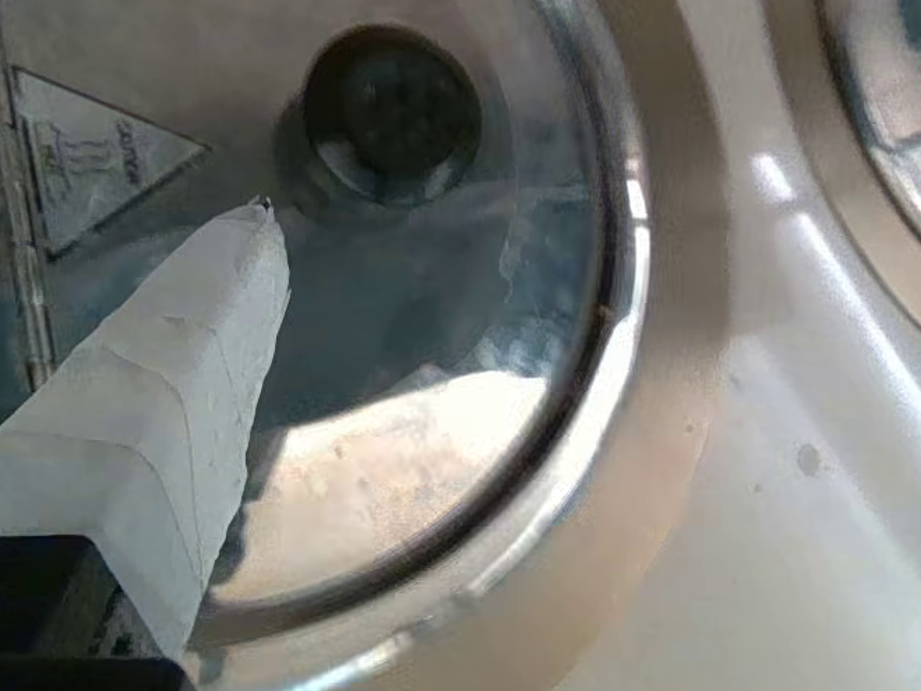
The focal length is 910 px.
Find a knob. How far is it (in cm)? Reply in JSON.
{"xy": [391, 108], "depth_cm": 24.1}
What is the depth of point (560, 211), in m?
0.264
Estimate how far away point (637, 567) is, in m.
0.257
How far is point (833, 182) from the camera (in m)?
0.336
